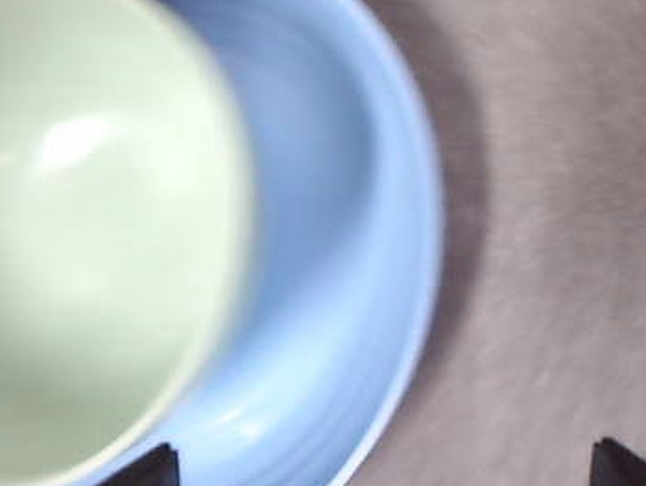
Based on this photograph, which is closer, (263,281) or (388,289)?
(388,289)

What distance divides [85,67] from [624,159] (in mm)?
164

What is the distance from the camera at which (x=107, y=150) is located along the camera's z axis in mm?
287

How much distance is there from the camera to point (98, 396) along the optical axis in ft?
0.84

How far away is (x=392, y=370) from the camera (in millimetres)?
225

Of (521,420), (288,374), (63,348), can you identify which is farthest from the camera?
(63,348)

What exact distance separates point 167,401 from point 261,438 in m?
0.05

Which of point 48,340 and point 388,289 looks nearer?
point 388,289

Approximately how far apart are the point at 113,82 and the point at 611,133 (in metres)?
0.15

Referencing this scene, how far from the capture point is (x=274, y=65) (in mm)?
271

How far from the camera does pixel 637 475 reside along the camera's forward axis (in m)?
0.10

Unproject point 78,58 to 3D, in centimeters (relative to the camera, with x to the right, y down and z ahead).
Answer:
(-7.3, -5.6, 26.0)

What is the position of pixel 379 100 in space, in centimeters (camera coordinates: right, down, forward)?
(1.7, -4.2, 24.6)

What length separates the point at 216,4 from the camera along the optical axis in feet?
0.91

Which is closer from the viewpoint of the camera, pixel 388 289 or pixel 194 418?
pixel 388 289

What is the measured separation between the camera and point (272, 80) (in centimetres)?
27.1

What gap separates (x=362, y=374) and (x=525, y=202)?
2.72 inches

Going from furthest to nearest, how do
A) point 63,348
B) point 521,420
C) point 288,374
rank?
point 63,348
point 288,374
point 521,420

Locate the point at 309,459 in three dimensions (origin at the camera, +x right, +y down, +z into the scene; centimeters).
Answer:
(-0.4, 6.2, 23.8)

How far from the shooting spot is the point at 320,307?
9.92 inches

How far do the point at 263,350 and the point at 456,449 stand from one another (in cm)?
6.6

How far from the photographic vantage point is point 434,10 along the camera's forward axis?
0.858 ft

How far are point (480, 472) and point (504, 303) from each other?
4.8 cm
